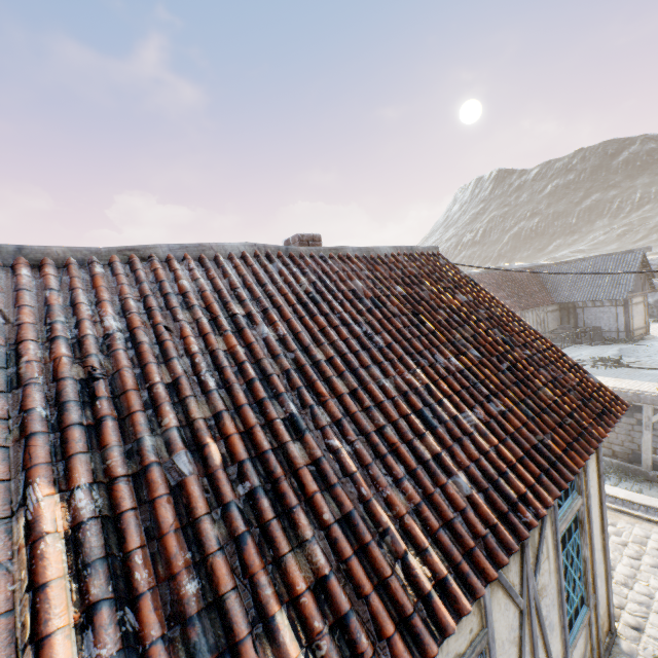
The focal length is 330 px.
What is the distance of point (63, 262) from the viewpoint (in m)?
3.27

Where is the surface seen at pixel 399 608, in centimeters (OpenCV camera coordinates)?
(44, 176, 208)

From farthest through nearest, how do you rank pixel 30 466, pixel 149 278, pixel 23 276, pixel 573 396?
pixel 573 396 → pixel 149 278 → pixel 23 276 → pixel 30 466

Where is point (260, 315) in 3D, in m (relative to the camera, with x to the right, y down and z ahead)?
(-0.77, -0.16, 3.70)

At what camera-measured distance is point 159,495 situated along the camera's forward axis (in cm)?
206

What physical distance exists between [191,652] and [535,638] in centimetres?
317

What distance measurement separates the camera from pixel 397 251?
635 centimetres

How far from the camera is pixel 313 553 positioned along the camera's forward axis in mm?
2117

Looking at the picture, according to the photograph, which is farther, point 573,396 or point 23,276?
point 573,396

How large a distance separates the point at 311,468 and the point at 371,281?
3285 millimetres

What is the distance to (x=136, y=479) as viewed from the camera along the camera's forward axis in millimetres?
2129

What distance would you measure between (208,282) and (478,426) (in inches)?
134

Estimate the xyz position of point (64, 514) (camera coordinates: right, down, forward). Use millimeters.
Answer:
(-1512, 1060, 1879)

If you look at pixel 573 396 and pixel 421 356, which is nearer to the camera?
pixel 421 356

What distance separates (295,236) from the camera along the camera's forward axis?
18.3 feet

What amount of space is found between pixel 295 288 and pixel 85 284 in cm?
219

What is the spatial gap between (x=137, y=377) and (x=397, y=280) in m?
4.11

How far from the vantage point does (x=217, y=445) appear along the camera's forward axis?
246 centimetres

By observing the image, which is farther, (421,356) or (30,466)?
(421,356)

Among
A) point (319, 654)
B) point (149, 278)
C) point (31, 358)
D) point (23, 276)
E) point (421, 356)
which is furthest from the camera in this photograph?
point (421, 356)

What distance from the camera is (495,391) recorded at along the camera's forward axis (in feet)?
13.4

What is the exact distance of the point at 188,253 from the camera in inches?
158

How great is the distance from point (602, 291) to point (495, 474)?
26.3 m
